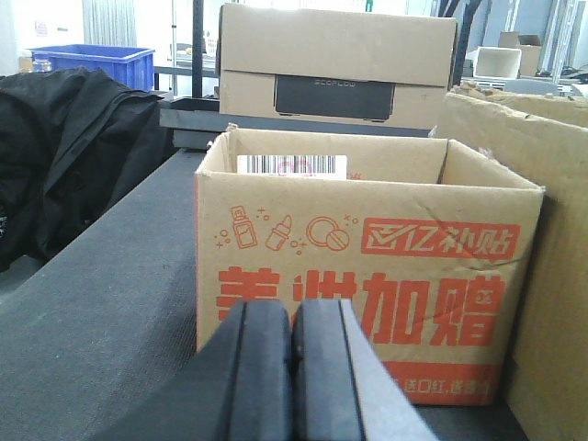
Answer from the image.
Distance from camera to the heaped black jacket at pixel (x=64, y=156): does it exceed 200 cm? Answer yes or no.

No

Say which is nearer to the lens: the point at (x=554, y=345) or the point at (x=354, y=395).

The point at (x=354, y=395)

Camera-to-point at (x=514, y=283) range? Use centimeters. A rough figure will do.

28 cm

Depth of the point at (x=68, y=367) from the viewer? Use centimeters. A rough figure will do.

32 cm

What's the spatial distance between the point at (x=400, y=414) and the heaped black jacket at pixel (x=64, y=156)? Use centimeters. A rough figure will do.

106 cm

